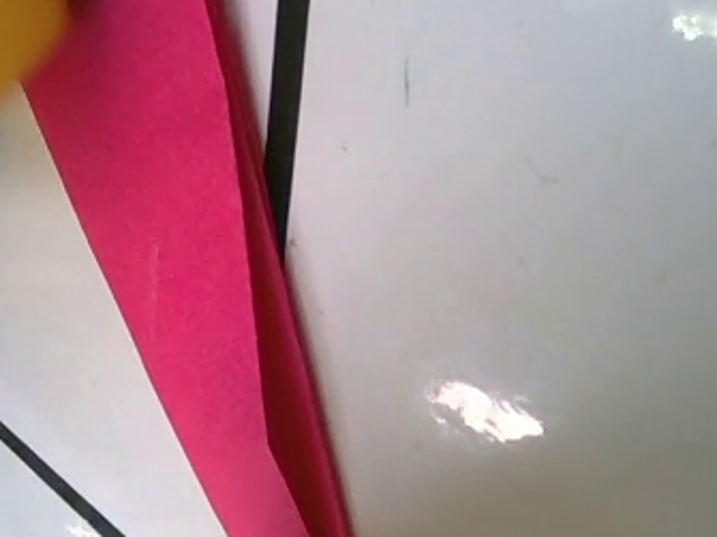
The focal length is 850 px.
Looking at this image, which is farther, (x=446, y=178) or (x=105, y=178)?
(x=105, y=178)

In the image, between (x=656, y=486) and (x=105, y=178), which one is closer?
(x=656, y=486)

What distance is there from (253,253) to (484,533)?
3.3 centimetres

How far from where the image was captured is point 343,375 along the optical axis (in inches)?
3.12

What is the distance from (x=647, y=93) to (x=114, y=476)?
0.087 metres

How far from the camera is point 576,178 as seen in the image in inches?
2.39

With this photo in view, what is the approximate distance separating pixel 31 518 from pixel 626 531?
0.108 m

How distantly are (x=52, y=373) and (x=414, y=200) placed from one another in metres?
0.073

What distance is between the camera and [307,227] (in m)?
0.079

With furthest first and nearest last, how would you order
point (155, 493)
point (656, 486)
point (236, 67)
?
point (155, 493)
point (236, 67)
point (656, 486)

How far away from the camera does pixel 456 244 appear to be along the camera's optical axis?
6.8cm

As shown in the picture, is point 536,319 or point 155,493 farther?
point 155,493

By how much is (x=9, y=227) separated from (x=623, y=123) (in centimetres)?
9.2

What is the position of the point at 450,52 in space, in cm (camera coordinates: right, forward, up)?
(0.7, 6.6, 1.6)

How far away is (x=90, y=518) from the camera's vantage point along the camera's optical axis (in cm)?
12.0

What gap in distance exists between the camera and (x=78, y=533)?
4.89 inches

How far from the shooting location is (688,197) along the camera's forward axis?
0.056 m

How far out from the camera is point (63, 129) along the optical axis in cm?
9.6

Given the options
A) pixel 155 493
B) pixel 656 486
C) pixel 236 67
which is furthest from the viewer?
pixel 155 493

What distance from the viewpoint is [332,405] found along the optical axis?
8.1 centimetres

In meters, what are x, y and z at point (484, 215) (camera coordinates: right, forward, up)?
(0.009, 0.066, 0.004)

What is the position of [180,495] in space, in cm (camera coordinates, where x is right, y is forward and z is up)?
(-2.2, 10.2, -2.8)

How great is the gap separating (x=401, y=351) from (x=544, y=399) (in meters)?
0.014
